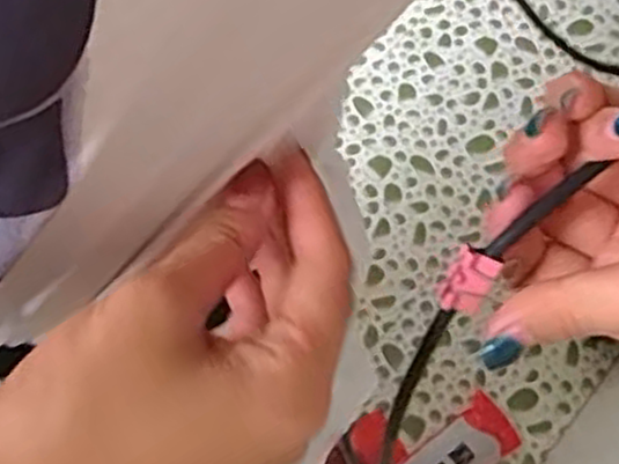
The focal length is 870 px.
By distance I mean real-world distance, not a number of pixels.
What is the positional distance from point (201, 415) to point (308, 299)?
0.044m

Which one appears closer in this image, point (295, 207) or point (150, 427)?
point (150, 427)

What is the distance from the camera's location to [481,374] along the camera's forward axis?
50.84 inches

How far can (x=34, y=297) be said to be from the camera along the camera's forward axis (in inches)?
10.11

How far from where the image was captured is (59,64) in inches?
6.07

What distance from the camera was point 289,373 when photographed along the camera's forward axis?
0.704 feet

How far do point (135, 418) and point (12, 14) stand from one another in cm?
9.9

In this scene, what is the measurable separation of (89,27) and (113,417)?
9.3cm

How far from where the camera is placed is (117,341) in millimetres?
207

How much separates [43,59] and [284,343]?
3.86 inches

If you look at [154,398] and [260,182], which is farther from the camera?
[260,182]

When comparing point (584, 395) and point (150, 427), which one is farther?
point (584, 395)

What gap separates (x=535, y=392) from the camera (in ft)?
4.264

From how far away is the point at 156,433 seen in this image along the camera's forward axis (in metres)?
0.201

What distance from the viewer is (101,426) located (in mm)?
199

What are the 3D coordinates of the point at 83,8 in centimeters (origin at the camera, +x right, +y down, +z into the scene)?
(-3.8, -3.8, 14.5)

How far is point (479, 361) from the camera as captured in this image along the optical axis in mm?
1299

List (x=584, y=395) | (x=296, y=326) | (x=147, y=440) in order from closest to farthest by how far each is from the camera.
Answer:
(x=147, y=440)
(x=296, y=326)
(x=584, y=395)

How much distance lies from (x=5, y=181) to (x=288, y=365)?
8.0 cm

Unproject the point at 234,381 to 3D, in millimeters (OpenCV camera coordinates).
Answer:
(-18, 36, 211)

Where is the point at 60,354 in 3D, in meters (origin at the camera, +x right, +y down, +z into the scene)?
(-0.059, 0.029, 0.206)

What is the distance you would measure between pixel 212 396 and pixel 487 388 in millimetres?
1134

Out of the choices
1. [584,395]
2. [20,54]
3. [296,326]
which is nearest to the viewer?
[20,54]
